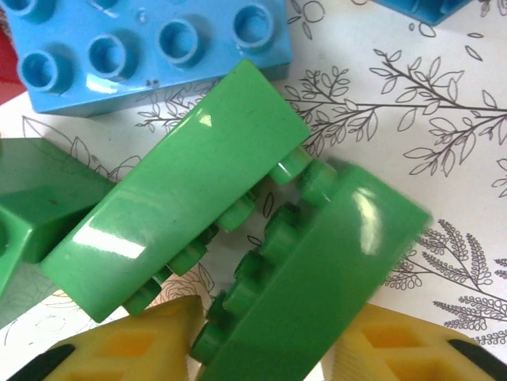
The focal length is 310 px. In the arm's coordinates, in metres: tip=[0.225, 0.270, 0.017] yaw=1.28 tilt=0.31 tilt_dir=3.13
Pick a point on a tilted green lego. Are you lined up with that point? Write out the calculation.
Tilted green lego: at (317, 302)
Spot straight below the gripper: (259, 308)
Error right in the image ≈ 0.014 m
Error up in the image ≈ 0.016 m
Image right, in the arm's axes = (cos(yaw), sin(yaw)) = (cos(1.28), sin(1.28)) = (0.287, 0.958)
Image up, in the arm's axes = (-sin(yaw), cos(yaw)) = (-0.958, 0.287)
Move = error right × image right + error up × image up = 0.014 × (0.287, 0.958) + 0.016 × (-0.958, 0.287) = (-0.011, 0.018) m
Goal = tip + move = (0.225, 0.270) + (-0.011, 0.018) = (0.214, 0.288) m
Length of the move = √((-0.011)² + 0.018²) = 0.021 m
Lined up (within 0.02 m)? 0.021 ≥ 0.02, so no
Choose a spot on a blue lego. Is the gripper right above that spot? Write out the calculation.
Blue lego: at (151, 48)
Spot straight below the gripper: (259, 308)
Error right in the image ≈ -0.022 m
Error up in the image ≈ 0.070 m
Image right, in the arm's axes = (cos(yaw), sin(yaw)) = (cos(1.28), sin(1.28)) = (0.287, 0.958)
Image up, in the arm's axes = (-sin(yaw), cos(yaw)) = (-0.958, 0.287)
Move = error right × image right + error up × image up = -0.022 × (0.287, 0.958) + 0.070 × (-0.958, 0.287) = (-0.073, -0.001) m
Goal = tip + move = (0.225, 0.270) + (-0.073, -0.001) = (0.152, 0.269) m
Length of the move = √((-0.073)² + (-0.001)²) = 0.073 m
Lined up (within 0.02 m)? 0.073 ≥ 0.02, so no
